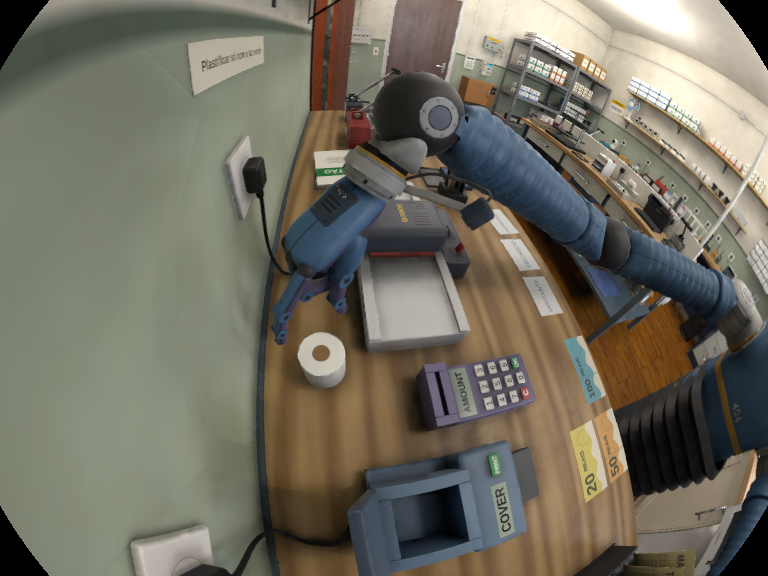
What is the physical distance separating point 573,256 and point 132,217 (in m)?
2.136

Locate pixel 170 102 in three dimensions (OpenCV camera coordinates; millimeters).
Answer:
(-152, -132, 112)

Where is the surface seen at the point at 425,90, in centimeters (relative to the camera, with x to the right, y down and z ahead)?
(3.3, -15.7, 16.9)

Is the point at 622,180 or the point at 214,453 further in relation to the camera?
the point at 622,180

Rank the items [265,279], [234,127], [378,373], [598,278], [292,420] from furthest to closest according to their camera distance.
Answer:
1. [598,278]
2. [265,279]
3. [378,373]
4. [292,420]
5. [234,127]

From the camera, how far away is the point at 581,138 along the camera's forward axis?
55.66 inches

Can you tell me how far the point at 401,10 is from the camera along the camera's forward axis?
193.8 cm

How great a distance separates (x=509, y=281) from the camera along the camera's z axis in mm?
511

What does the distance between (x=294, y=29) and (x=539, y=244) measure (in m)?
2.301

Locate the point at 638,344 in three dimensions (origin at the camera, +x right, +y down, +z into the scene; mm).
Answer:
(2206, 490, 1516)

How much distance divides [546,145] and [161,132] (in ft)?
7.740

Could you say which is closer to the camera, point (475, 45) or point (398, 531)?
point (398, 531)

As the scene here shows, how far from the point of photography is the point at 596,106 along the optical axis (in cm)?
255.3

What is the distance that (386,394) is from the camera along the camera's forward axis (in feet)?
1.144

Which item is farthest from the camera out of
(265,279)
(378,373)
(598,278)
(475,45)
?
(475,45)

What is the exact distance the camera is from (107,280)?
0.272 feet

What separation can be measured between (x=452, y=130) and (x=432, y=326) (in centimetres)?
26.5

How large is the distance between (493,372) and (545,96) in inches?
186.16

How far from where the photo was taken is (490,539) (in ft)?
0.592

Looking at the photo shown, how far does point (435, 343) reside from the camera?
392 mm

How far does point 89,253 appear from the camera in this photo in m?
0.069

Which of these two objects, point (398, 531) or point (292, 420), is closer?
point (398, 531)

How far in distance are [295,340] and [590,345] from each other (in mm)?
1963
